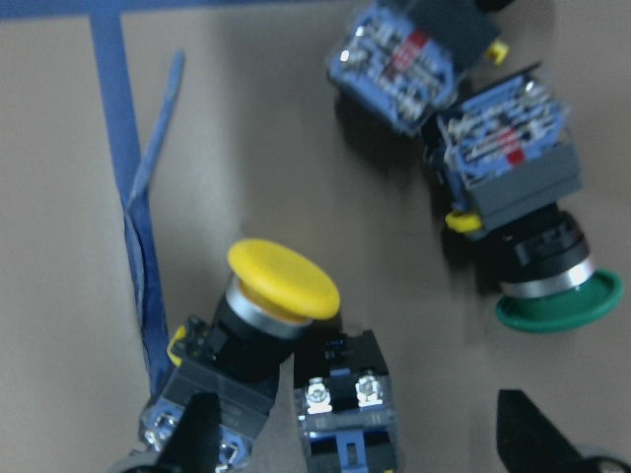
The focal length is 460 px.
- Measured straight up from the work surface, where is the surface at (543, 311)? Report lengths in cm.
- 2.9 cm.
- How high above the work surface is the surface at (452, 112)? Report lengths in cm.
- 2.8 cm.
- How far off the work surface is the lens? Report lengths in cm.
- 16.1 cm.
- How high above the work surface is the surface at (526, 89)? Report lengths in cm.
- 2.9 cm.
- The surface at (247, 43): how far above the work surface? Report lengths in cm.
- 0.0 cm.
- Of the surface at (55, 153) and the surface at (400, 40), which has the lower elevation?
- The surface at (55, 153).
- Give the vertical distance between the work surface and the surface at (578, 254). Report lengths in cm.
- 3.1 cm.
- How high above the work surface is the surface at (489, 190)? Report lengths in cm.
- 3.0 cm.
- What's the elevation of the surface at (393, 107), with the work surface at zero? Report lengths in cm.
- 2.9 cm.
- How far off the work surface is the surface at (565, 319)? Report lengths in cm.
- 3.6 cm.
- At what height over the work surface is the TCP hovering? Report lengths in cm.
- 1.6 cm.
